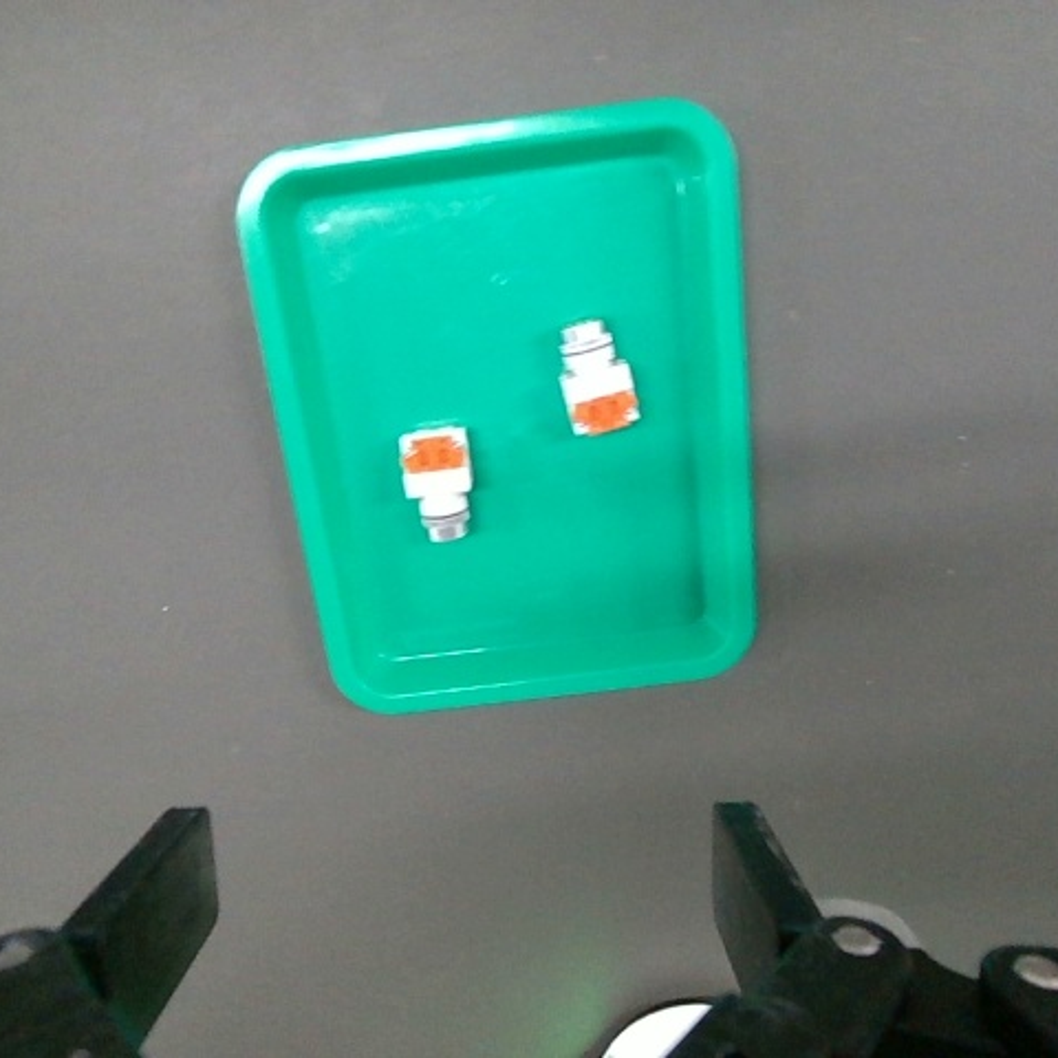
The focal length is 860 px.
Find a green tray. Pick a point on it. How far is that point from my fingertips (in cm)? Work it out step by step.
Where the fingertips would meet: pixel (466, 861), depth: about 16.4 cm
Green tray: pixel (422, 263), depth: about 48.3 cm
Ahead = object depth - fingertip depth = 48.3 - 16.4 = 31.9 cm
Right of the fingertips: about -4.5 cm
Down from the fingertips: about -21.8 cm
Distance = sqrt(ahead^2 + right^2 + down^2) = sqrt(31.9^2 + (-4.5)^2 + (-21.8)^2) = 38.9 cm
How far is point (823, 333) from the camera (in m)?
0.497
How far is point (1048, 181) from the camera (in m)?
0.472
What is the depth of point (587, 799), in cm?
59.1
